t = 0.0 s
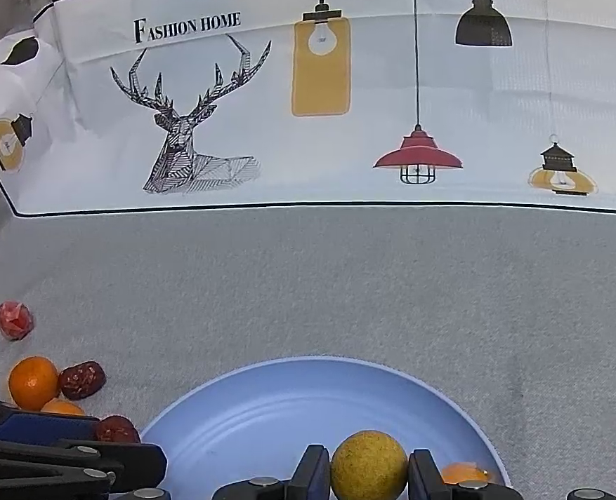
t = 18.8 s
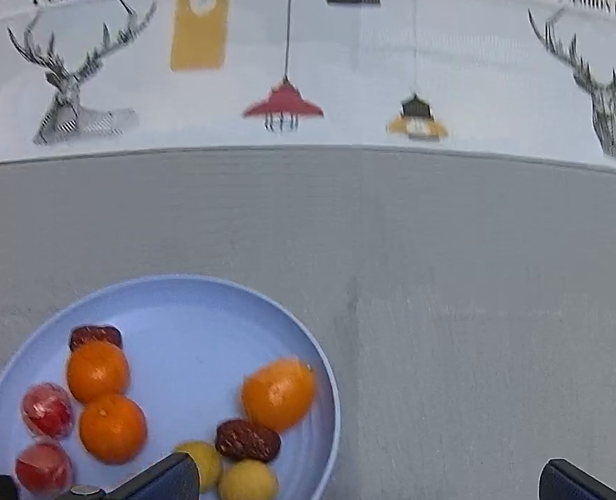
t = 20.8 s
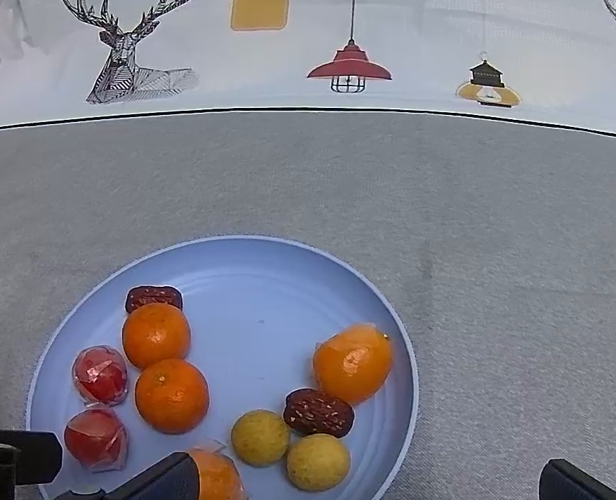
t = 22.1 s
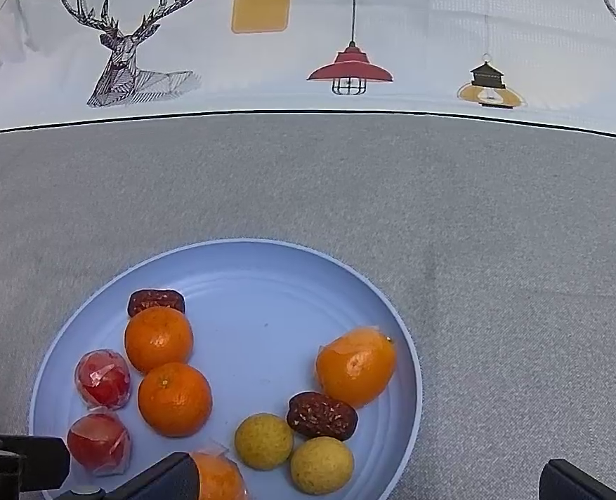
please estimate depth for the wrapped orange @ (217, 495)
About 0.194 metres
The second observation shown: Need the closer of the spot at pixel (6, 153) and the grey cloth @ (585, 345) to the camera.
The grey cloth @ (585, 345)
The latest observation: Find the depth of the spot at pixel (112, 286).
About 0.296 metres
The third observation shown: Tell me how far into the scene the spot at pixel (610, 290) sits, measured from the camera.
About 0.301 metres
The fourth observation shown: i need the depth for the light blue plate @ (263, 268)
About 0.314 metres
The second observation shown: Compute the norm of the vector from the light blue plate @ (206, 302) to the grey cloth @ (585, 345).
About 0.247 metres
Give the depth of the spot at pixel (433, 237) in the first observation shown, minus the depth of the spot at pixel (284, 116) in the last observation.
-0.061 metres
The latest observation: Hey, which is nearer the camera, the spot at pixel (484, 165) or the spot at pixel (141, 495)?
The spot at pixel (141, 495)
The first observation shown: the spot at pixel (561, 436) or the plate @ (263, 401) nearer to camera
The spot at pixel (561, 436)
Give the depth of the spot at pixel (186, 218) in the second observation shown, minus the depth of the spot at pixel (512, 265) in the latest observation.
0.096 metres
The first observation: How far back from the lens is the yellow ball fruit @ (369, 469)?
About 0.127 metres
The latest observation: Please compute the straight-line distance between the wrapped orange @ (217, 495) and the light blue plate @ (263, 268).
About 0.148 metres
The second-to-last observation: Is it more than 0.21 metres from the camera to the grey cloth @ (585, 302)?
Yes
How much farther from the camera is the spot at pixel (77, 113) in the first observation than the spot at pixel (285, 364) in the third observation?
0.334 metres
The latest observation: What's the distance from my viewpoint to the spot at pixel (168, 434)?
About 0.237 metres
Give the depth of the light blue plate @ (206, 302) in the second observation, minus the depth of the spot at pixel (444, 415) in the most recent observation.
0.075 metres
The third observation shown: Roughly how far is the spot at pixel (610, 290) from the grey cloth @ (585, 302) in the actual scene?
About 0.025 metres
